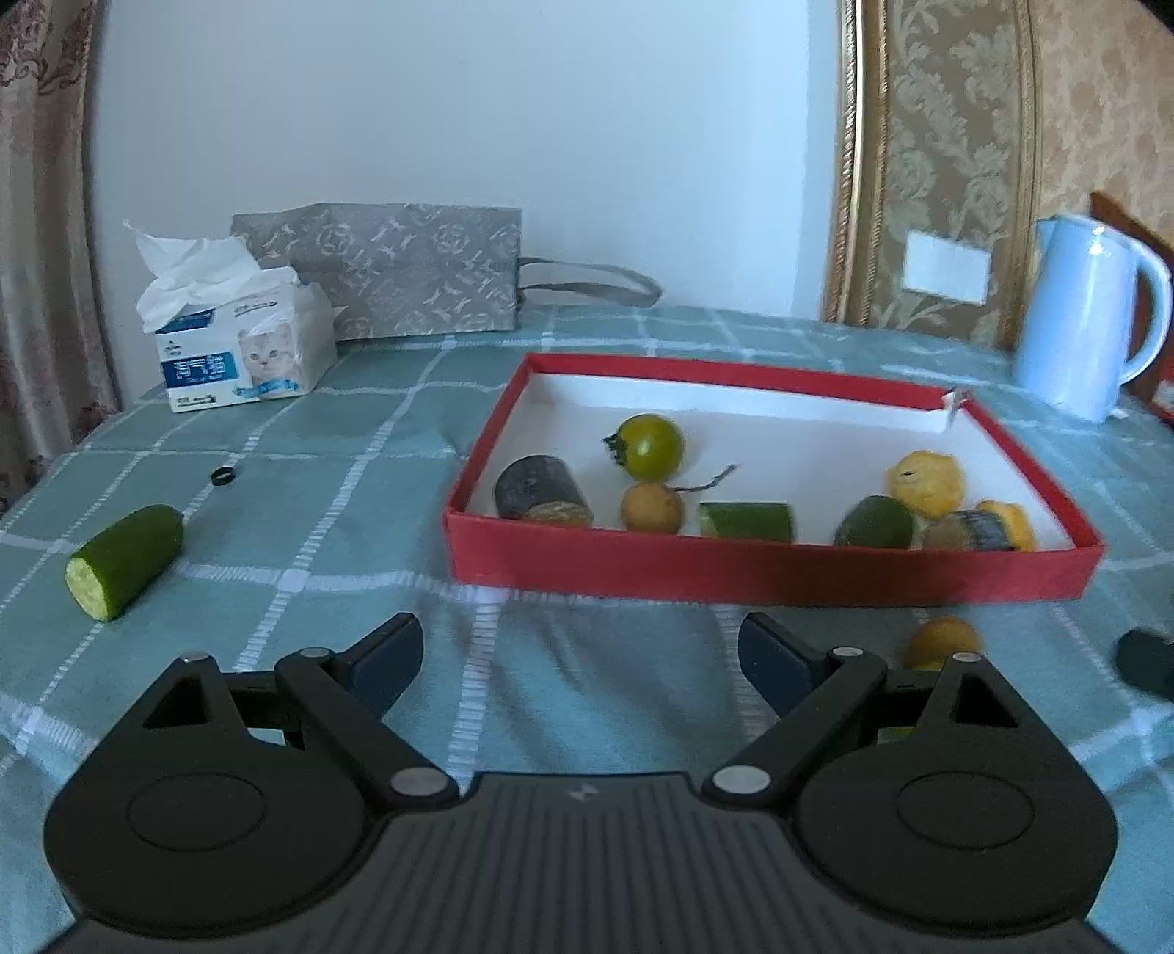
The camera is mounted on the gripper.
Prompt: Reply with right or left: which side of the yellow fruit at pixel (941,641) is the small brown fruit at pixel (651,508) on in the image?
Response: left

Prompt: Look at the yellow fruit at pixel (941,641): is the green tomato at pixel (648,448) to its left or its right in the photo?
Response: left

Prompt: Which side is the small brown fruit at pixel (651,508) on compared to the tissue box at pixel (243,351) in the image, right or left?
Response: right

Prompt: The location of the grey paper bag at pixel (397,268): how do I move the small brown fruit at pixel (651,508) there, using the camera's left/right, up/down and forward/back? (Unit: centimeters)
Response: 20.0 left / 21.2 up / 24.1 forward

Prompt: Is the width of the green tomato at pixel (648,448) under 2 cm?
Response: no

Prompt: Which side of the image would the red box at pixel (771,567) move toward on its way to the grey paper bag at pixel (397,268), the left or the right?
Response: left

